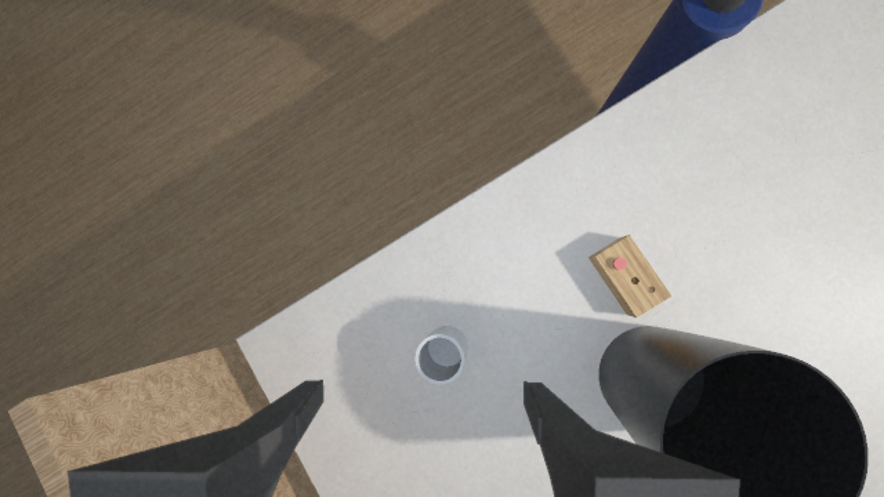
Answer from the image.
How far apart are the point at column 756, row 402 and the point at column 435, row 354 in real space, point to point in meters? 0.33
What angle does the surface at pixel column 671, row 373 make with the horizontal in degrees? 89
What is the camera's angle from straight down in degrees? 7
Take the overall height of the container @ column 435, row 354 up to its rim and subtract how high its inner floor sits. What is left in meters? 0.07
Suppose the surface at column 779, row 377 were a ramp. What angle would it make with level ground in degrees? 88
